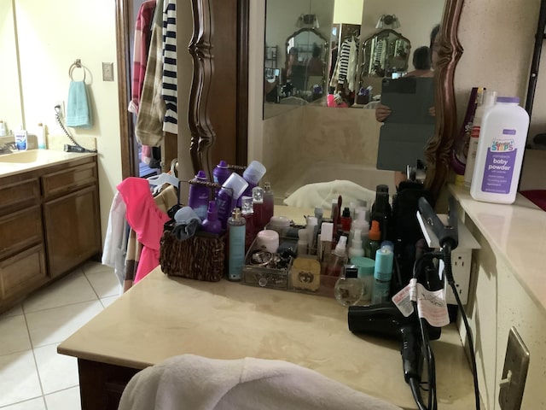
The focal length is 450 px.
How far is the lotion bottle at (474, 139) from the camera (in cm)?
108.8
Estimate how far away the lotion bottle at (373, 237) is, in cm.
122.7
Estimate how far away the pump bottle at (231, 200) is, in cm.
127.3
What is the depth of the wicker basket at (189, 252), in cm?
117.2
